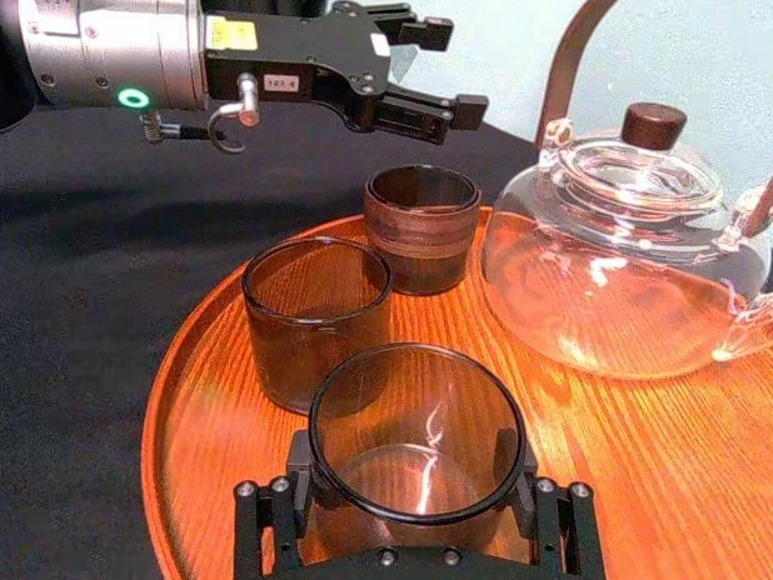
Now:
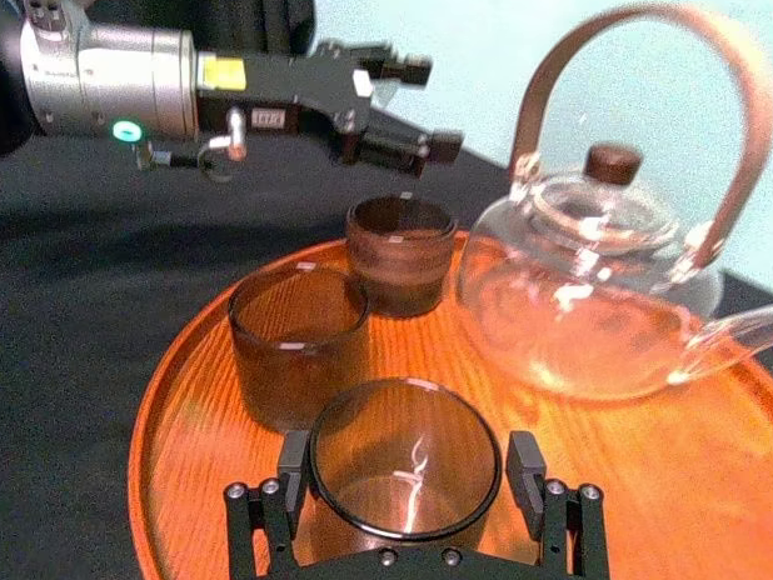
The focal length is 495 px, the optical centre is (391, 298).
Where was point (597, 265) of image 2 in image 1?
[633, 236]
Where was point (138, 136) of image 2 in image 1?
[145, 104]
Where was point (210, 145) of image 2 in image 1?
[221, 111]
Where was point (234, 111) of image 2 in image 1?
[245, 75]
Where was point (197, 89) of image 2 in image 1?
[205, 50]
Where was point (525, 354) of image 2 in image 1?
[554, 331]
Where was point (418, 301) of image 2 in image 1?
[440, 277]
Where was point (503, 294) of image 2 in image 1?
[530, 268]
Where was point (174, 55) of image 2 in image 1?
[180, 15]
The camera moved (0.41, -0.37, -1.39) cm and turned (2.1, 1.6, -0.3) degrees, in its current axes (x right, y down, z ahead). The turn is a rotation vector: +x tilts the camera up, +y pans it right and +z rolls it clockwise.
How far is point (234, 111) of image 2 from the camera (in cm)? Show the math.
Match in image 1: (245, 75)
Lens distortion: small
Without the rotation = (245, 75) rotated by (-2.1, -1.6, 0.3) degrees = (233, 94)
Shift in y = 94 - 111 = -17 px
Pixels from centre = 94 - 298 = -204 px
Depth = (focal length * move down - pixels from centre * move ahead) / shift = (495 * (-0.37) - (-204) * (-1.39)) / (-17) = (-183.15 - 283.56) / (-17) = -466.71 / (-17) = 27.5 cm
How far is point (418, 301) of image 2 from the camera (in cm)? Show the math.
Match in image 1: (440, 277)
Lens distortion: small
Without the rotation = (440, 277) rotated by (-2.1, -1.6, 0.3) degrees = (426, 295)
Shift in x = 426 - 418 = 8 px, too small to triangulate
Estimated depth ≈ 32.1 cm
